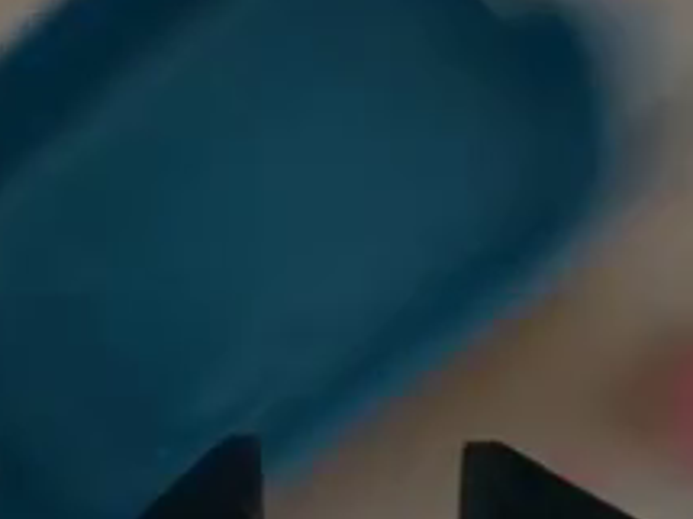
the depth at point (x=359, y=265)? Approximately 22.9 cm.
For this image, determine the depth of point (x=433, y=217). About 22.7 cm from the camera.
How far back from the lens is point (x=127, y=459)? The depth is 23.6 cm.
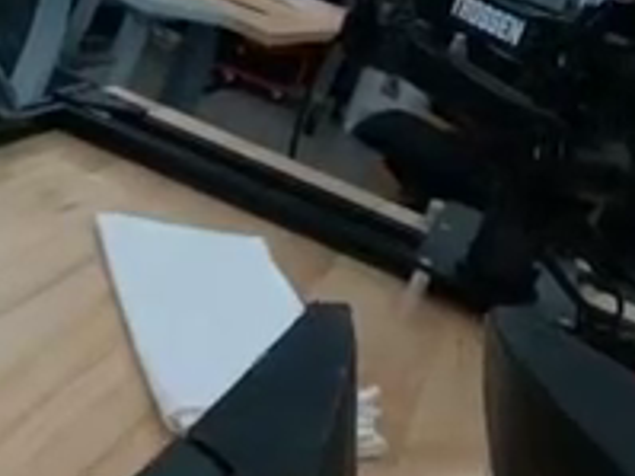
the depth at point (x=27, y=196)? Approximately 67.5 cm.
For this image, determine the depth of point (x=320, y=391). About 8.4 cm from the camera.
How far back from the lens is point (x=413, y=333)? The depth is 69.1 cm.
